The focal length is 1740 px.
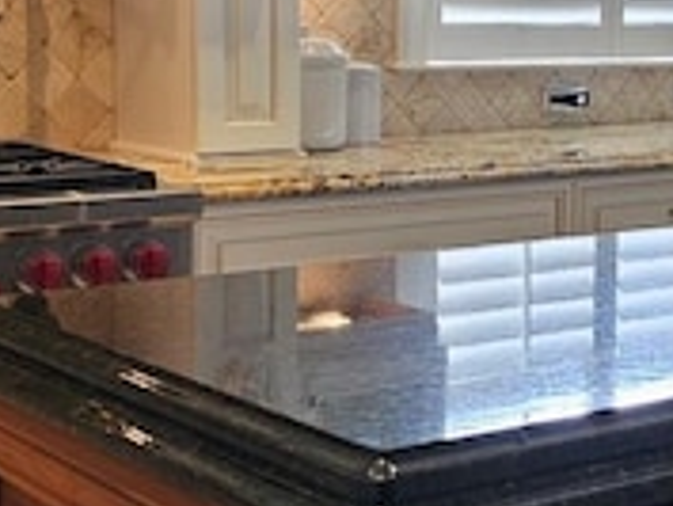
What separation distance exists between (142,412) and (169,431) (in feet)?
0.15

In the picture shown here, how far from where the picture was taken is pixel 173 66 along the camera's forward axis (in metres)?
3.59

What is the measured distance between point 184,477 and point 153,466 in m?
0.04

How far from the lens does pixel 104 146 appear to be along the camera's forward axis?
3837mm

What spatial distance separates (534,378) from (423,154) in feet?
8.30

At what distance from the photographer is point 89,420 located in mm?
1342

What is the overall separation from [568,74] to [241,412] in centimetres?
350

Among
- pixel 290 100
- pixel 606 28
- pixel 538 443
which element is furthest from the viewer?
pixel 606 28

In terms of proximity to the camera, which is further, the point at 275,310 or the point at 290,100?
the point at 290,100

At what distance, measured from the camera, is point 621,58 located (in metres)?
4.69

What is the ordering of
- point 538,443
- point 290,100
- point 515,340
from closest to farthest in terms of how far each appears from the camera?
point 538,443 → point 515,340 → point 290,100

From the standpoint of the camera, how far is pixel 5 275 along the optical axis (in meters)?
2.95

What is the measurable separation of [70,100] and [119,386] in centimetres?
253

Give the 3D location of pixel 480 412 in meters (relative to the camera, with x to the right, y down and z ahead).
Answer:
(0.10, 0.11, 1.23)

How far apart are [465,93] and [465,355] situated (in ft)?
9.95

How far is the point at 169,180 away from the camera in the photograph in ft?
11.0

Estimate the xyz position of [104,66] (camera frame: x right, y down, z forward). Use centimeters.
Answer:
(-50, -40, 383)

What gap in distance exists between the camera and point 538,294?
67.5 inches

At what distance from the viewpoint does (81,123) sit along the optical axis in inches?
150

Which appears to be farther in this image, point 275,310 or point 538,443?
point 275,310

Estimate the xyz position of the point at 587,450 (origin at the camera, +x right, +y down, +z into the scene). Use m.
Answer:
(0.17, 0.14, 1.20)

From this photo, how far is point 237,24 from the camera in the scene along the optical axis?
3.55m

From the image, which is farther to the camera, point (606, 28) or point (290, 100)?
point (606, 28)
